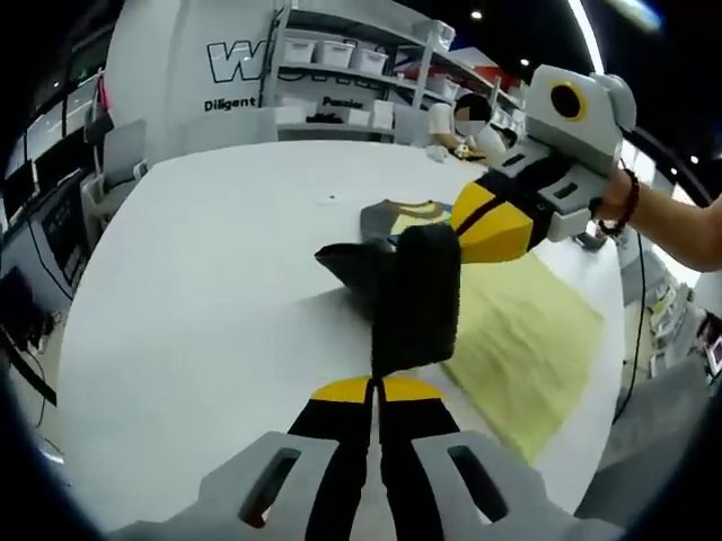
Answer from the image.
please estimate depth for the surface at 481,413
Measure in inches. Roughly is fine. I'd estimate 6 in.
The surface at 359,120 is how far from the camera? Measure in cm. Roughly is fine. Estimated at 205 cm.
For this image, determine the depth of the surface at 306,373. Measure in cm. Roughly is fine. The surface at 306,373 sits about 18 cm away.
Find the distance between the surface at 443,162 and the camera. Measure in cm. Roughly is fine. Estimated at 95 cm.
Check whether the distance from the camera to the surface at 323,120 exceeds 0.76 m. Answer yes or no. Yes.
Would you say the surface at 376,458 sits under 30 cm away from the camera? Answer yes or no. Yes.
